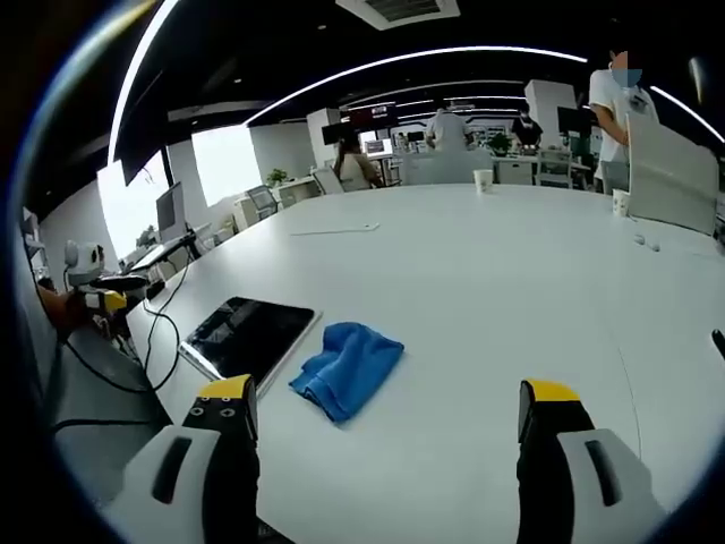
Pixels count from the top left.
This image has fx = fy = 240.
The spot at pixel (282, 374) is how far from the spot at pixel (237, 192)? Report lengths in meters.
5.322 meters

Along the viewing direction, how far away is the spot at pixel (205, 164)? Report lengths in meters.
3.551 meters

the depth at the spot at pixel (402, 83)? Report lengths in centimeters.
397.4 centimeters

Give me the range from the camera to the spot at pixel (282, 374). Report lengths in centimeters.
23.5 centimeters

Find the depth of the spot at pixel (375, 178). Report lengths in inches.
89.0 inches

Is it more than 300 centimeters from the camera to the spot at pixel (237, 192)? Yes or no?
yes

